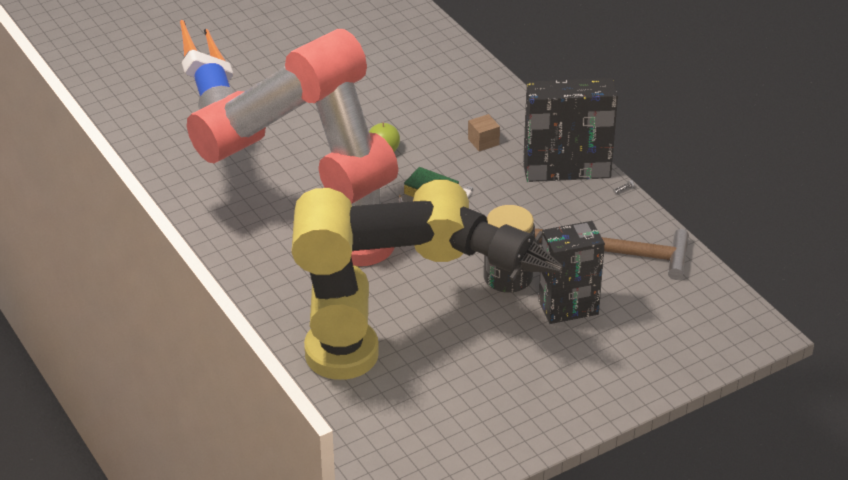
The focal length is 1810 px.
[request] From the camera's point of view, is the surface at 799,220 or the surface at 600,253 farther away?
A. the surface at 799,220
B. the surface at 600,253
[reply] A
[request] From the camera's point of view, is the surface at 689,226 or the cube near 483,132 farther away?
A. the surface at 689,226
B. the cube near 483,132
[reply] A
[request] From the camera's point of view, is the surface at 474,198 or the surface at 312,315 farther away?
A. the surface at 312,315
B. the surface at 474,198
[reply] B
